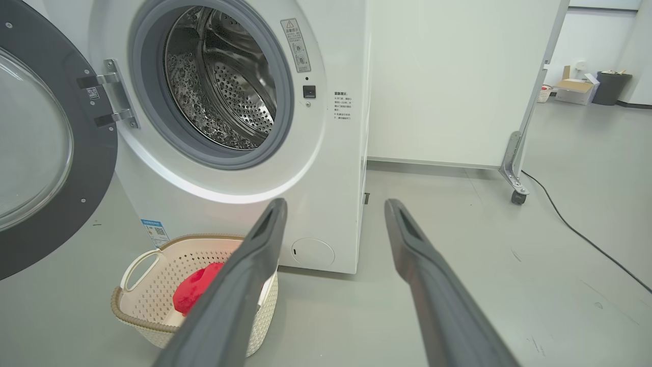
How far away does pixel x=495, y=120 sit from the point where this was shot?
A. 37 inches
B. 53 inches
Answer: A.
Pixel x=165, y=237 — depth?
A. 17 inches
B. 26 inches
Answer: B.
Find the depth of pixel x=545, y=229.
A. 31 inches
B. 18 inches
Answer: A.
Depth order question: does pixel x=546, y=250 come after pixel x=232, y=297 going away from the camera?
A. Yes
B. No
Answer: A.
Can you measure pixel x=546, y=250 to pixel x=495, y=120?
A. 19 inches
B. 11 inches
Answer: A.
Looking from the camera, how much further away is pixel x=293, y=347 than pixel x=219, y=333?
A. 17 inches
B. 26 inches
Answer: A.
